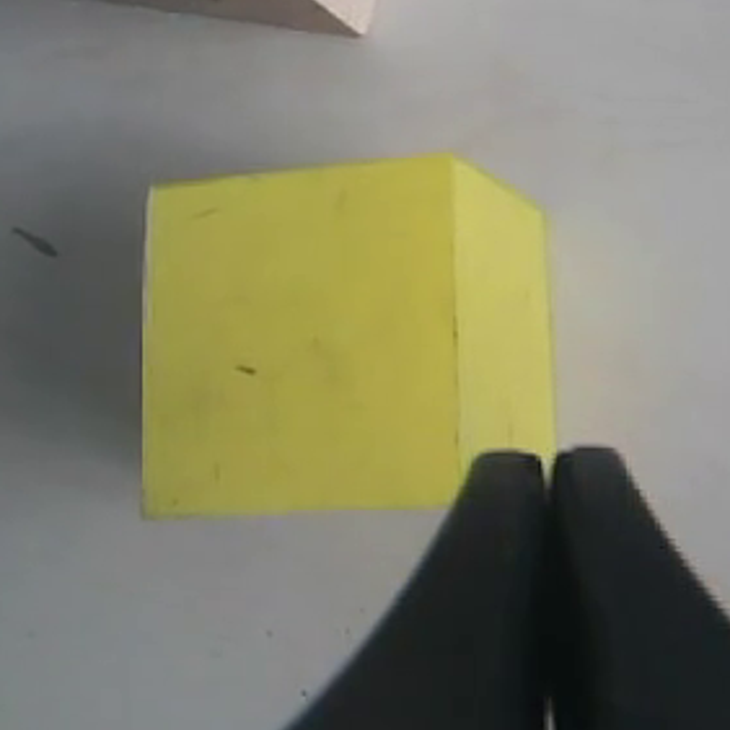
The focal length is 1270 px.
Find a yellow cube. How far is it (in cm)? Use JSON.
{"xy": [348, 324], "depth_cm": 21.9}
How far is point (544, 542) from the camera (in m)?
0.10
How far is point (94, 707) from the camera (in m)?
0.29
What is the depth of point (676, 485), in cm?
25.8
